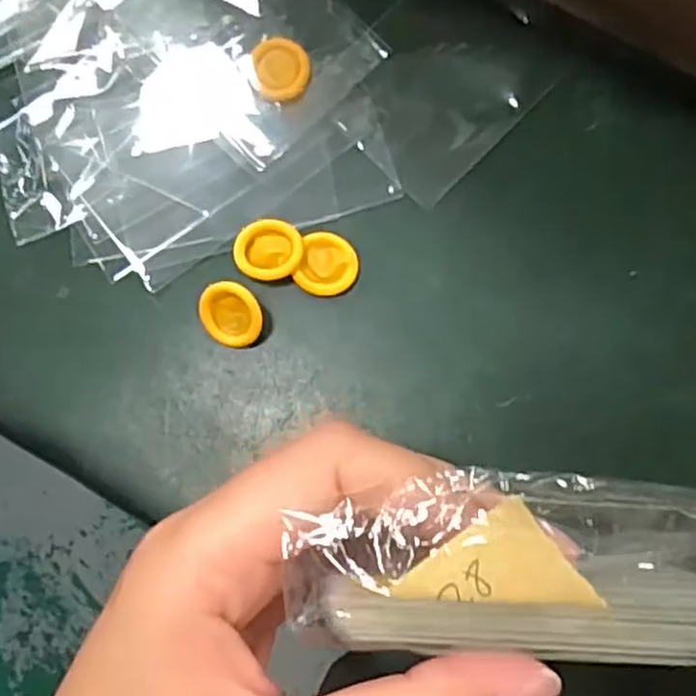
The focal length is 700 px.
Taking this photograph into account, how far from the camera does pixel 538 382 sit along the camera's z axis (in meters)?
0.209

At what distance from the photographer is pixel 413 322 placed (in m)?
0.215

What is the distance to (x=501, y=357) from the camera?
212 millimetres

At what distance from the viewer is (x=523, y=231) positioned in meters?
0.219

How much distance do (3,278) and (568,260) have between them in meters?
0.179

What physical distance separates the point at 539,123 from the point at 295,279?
92 millimetres

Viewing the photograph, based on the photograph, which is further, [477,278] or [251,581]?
[477,278]

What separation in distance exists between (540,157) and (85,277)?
15.0 centimetres

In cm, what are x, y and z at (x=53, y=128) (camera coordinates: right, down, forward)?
(-9.5, -7.1, 22.5)

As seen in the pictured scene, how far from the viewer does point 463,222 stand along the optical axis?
221 mm

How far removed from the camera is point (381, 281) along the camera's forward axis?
0.217m

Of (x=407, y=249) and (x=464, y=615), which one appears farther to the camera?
(x=407, y=249)

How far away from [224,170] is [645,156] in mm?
132

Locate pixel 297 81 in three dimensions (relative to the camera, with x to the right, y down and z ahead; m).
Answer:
(-0.017, -0.087, 0.229)

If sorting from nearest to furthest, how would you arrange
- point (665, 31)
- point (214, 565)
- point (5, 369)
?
point (214, 565), point (665, 31), point (5, 369)

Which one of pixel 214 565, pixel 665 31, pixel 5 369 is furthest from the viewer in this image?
pixel 5 369

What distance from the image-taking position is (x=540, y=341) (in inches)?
8.33

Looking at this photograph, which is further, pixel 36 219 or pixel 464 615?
pixel 36 219

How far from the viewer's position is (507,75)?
226mm

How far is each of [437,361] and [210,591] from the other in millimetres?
102

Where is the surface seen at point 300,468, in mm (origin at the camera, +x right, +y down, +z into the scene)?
(-10, 25, 143)

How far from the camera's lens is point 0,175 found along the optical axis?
22.9 centimetres

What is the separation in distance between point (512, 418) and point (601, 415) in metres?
0.026
